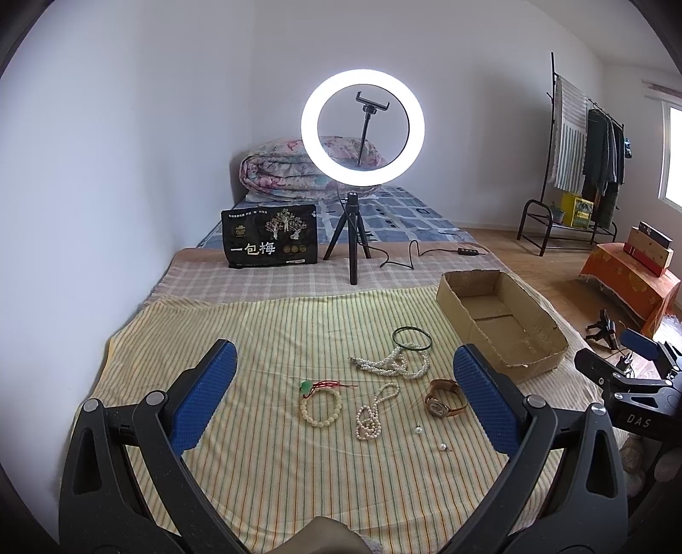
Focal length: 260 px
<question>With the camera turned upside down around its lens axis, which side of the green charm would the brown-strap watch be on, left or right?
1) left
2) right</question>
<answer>1) left</answer>
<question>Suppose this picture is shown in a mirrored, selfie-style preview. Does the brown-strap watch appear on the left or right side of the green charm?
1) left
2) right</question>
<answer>1) left</answer>
